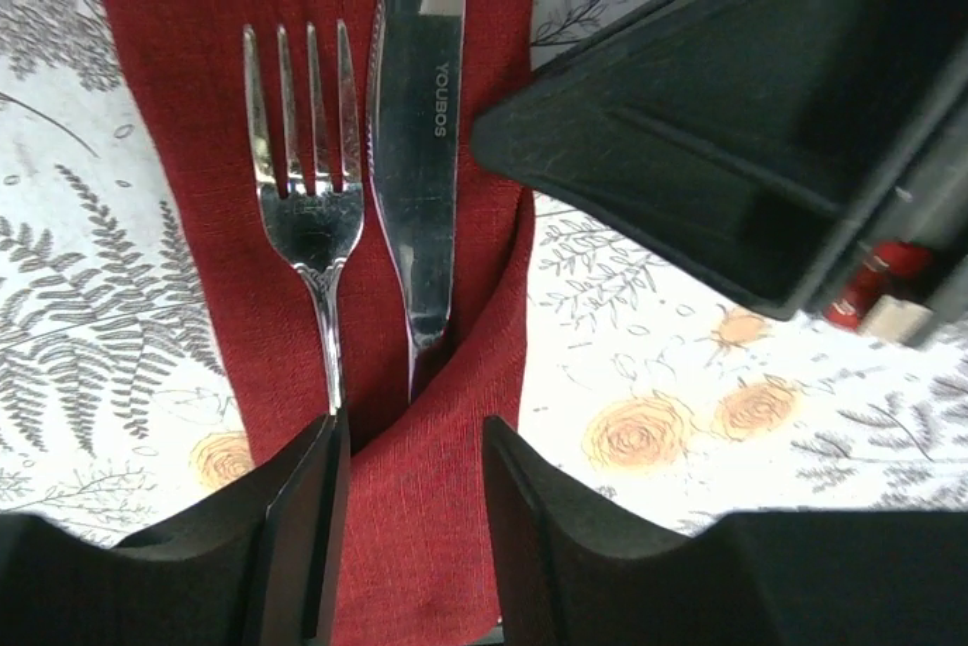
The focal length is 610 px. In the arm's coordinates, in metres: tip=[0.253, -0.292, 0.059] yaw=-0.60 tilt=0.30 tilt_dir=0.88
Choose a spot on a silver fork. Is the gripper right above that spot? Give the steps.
Silver fork: pixel (311, 218)
Spot straight below the gripper: (410, 340)
Offset right in the picture ≈ -0.025 m
Offset up in the picture ≈ 0.037 m
Picture right, in the arm's axes = (cos(yaw), sin(yaw)) = (cos(-0.60), sin(-0.60)) = (0.825, -0.565)
Picture up, in the arm's axes = (-sin(yaw), cos(yaw)) = (0.565, 0.825)
Move = offset right × picture right + offset up × picture up = -0.025 × (0.825, -0.565) + 0.037 × (0.565, 0.825) = (0.000, 0.045) m
Target = tip + move = (0.253, -0.292) + (0.000, 0.045) = (0.253, -0.247) m
Length of the move = √(0.000² + 0.045²) = 0.045 m
Lined up (within 0.02 m)? 0.045 ≥ 0.02, so no
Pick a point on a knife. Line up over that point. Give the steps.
Knife: pixel (415, 66)
Spot straight below the gripper: (410, 340)
Offset right in the picture ≈ 0.002 m
Offset up in the picture ≈ 0.074 m
Picture right, in the arm's axes = (cos(yaw), sin(yaw)) = (cos(-0.60), sin(-0.60)) = (0.825, -0.565)
Picture up, in the arm's axes = (-sin(yaw), cos(yaw)) = (0.565, 0.825)
Move = offset right × picture right + offset up × picture up = 0.002 × (0.825, -0.565) + 0.074 × (0.565, 0.825) = (0.043, 0.060) m
Target = tip + move = (0.253, -0.292) + (0.043, 0.060) = (0.296, -0.232) m
Length of the move = √(0.043² + 0.060²) = 0.074 m
Lined up already (within 0.02 m)? 0.074 ≥ 0.02, so no
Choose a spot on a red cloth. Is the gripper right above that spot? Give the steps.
Red cloth: pixel (415, 583)
Spot straight below the gripper: (410, 340)
Offset right in the picture ≈ 0.001 m
Offset up in the picture ≈ -0.101 m
Picture right, in the arm's axes = (cos(yaw), sin(yaw)) = (cos(-0.60), sin(-0.60)) = (0.825, -0.565)
Picture up, in the arm's axes = (-sin(yaw), cos(yaw)) = (0.565, 0.825)
Move = offset right × picture right + offset up × picture up = 0.001 × (0.825, -0.565) + (-0.101) × (0.565, 0.825) = (-0.056, -0.084) m
Target = tip + move = (0.253, -0.292) + (-0.056, -0.084) = (0.197, -0.376) m
Length of the move = √((-0.056)² + (-0.084)²) = 0.101 m
Lined up (within 0.02 m)? 0.101 ≥ 0.02, so no
